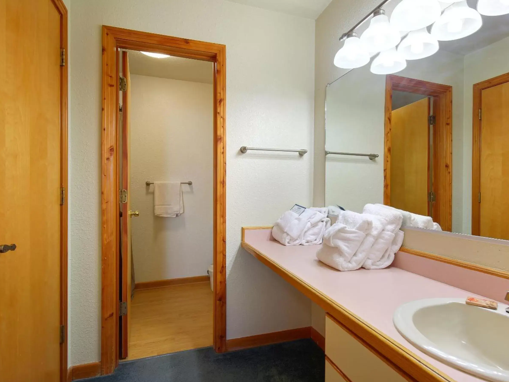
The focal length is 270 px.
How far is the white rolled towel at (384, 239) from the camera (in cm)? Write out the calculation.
Edges: (381, 204), (381, 269)
Actual span ≈ 28.6 cm
Span in pixels = 269 − 204 = 65 px
Distance = focal length × actual span ÷ span in pixels = 270 × 28.6 ÷ 65 = 118.8 cm
